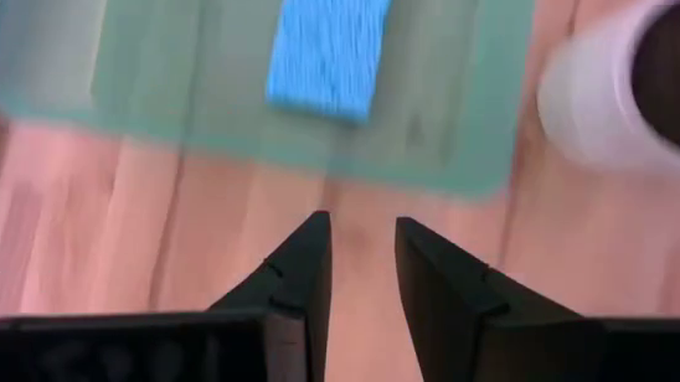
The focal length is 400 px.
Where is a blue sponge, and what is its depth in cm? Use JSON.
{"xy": [335, 26], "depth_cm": 23.0}
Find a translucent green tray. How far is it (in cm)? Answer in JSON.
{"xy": [116, 72], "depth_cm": 24.6}
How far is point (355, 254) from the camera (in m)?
0.243
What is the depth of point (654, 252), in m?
0.239
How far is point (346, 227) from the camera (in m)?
0.243
